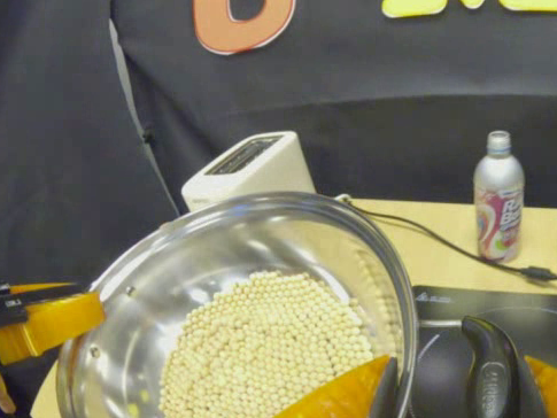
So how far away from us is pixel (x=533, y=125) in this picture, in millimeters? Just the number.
532
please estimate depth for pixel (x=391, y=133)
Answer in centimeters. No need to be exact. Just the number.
71
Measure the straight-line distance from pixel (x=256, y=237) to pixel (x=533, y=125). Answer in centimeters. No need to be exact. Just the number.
56
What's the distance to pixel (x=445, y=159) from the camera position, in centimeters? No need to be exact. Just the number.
67
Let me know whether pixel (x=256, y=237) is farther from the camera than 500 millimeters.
no
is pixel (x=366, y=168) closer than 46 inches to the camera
yes
